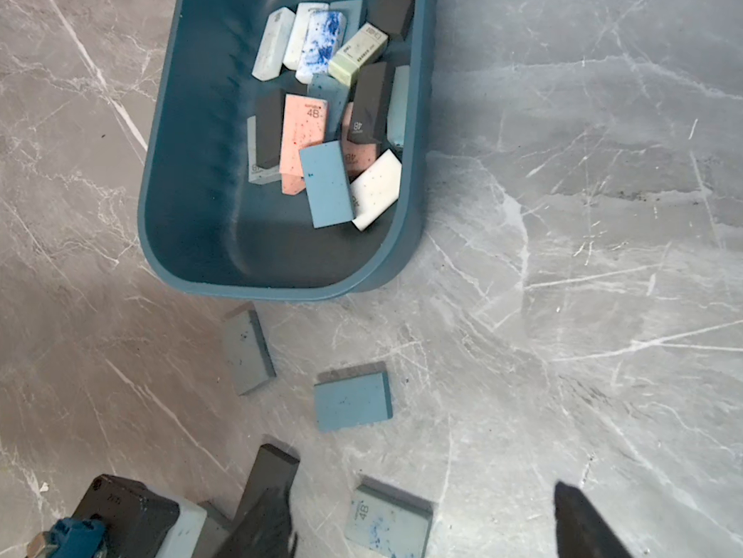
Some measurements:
Query: Viewed from the camera, which direction does the black eraser at (377, 75) move if it trades places with the grey eraser at (245, 342): right or left?
Result: left
Query: If you cut the photo vertically between the black eraser at (377, 75) and the grey eraser at (245, 342), would the grey eraser at (245, 342) be on the left-hand piece?
Result: yes
Query: In the camera's view, shifting the gripper which way, left or right, would widen the sideways gap to the blue eraser at (349, 401)?
Result: right
